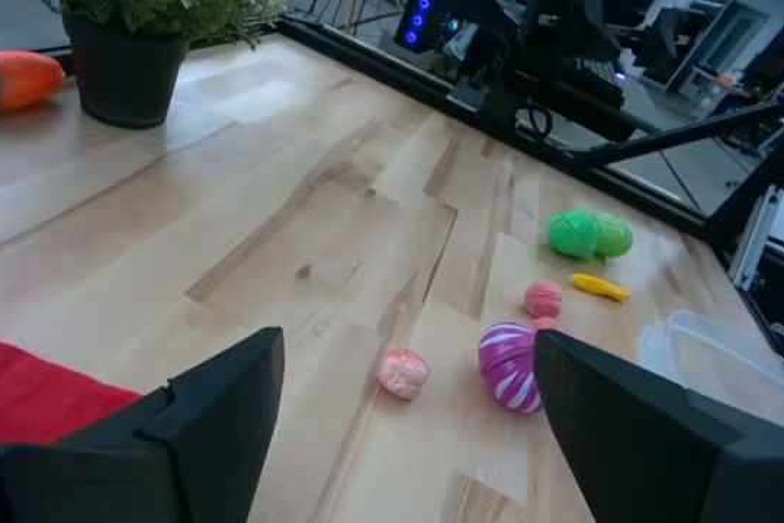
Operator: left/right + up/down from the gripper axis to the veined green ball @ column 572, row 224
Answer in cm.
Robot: You'd move 17 cm to the right and 5 cm down.
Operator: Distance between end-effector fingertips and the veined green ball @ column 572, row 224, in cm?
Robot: Estimated at 37 cm.
